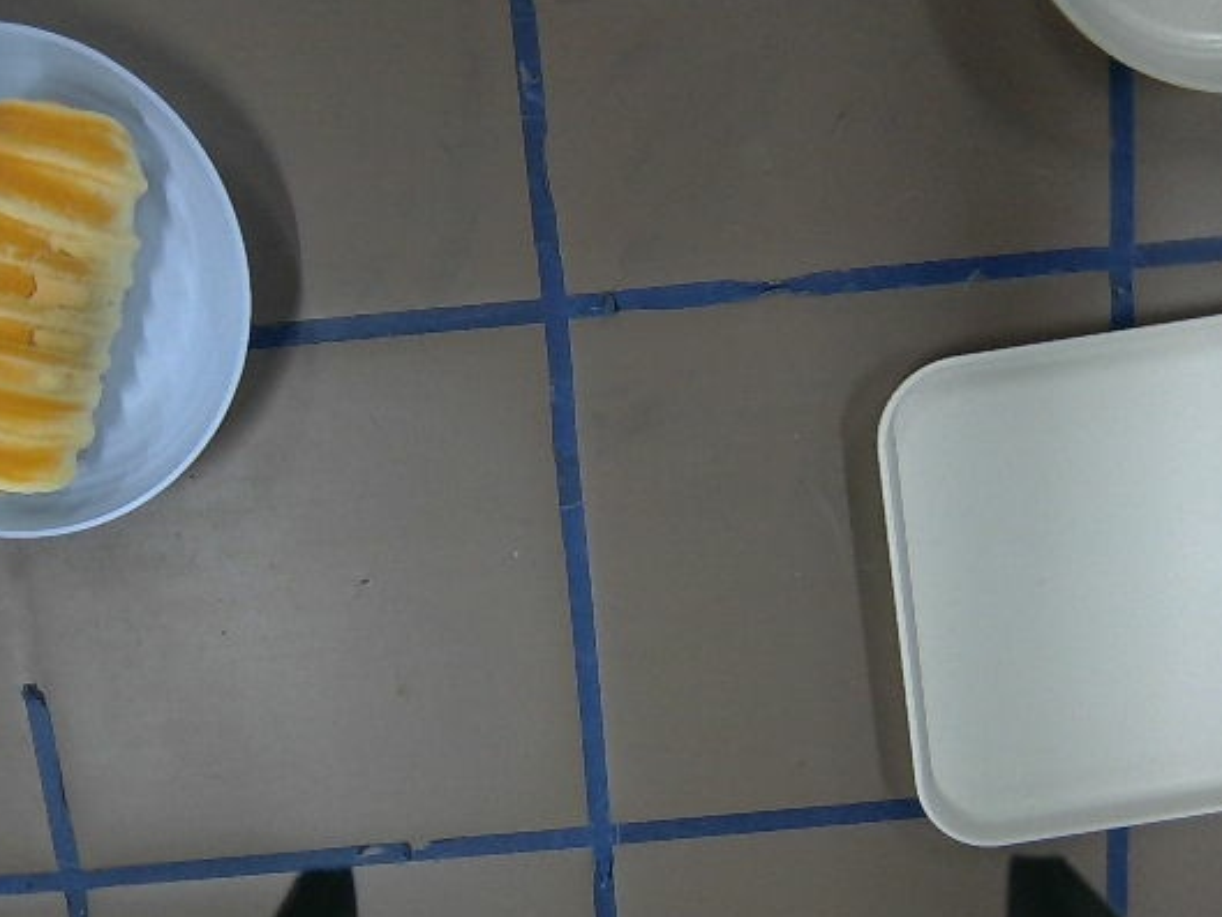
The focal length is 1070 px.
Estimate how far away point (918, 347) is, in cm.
44.7
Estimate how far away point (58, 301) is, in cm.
40.3
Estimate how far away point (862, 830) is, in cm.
48.7
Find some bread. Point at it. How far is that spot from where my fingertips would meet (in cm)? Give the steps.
Where the fingertips would meet: at (676, 888), depth ≈ 16.0 cm
Bread: at (40, 243), depth ≈ 39.5 cm
Ahead = object depth - fingertip depth = 39.5 - 16.0 = 23.5 cm
Right of the fingertips ≈ -21.7 cm
Down from the fingertips ≈ -15.3 cm
Distance = sqrt(ahead^2 + right^2 + down^2) = sqrt(23.5^2 + (-21.7)^2 + (-15.3)^2) = 35.5 cm
